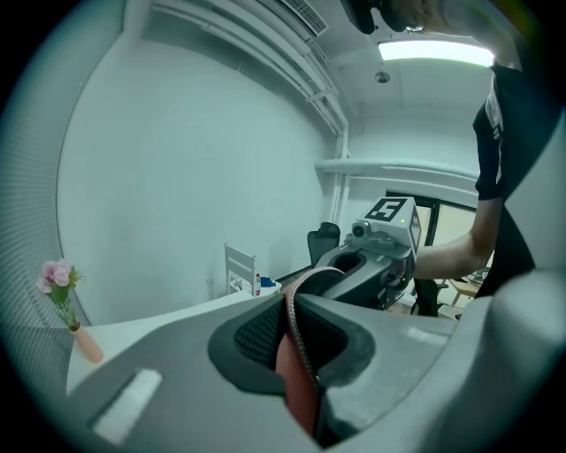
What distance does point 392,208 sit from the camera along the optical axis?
15.9 centimetres

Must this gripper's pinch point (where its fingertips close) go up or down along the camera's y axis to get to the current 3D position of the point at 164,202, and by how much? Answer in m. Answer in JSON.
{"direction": "up", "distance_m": 0.238}

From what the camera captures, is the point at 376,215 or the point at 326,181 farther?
the point at 326,181

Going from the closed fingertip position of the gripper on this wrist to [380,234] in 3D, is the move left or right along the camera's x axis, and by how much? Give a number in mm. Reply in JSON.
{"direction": "right", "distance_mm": 122}

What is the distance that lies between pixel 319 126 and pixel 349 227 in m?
1.870

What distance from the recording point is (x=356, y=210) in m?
2.149

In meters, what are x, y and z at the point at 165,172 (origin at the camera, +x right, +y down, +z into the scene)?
(-0.908, -0.405, 0.786)

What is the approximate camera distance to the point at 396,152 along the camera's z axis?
1.535m

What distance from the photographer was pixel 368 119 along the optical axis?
1751 mm

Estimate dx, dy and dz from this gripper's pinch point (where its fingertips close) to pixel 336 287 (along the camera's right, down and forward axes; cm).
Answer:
(4.4, 0.8, 1.1)

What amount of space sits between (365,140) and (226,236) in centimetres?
255.2

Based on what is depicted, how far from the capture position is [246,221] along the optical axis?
144.2 cm

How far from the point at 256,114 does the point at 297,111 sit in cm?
79.3

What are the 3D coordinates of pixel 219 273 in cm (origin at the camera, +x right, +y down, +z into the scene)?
(-69.5, 51.8, 131.0)

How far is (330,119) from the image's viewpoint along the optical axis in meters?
1.711

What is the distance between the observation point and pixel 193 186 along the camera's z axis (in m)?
0.983

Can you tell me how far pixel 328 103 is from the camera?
1.500 m

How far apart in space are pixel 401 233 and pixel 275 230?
1.669 m

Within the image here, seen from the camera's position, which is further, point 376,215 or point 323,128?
point 323,128

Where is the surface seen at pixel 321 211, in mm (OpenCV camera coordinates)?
(696, -261, 2462)

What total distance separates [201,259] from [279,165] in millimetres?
1398

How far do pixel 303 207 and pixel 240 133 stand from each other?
4.468 ft

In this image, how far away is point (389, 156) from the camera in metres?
1.612

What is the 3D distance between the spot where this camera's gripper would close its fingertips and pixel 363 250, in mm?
119

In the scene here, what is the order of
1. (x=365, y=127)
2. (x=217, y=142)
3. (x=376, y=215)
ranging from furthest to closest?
(x=365, y=127)
(x=217, y=142)
(x=376, y=215)

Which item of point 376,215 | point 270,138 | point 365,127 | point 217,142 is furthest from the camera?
point 365,127

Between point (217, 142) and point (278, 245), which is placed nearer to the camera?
point (217, 142)
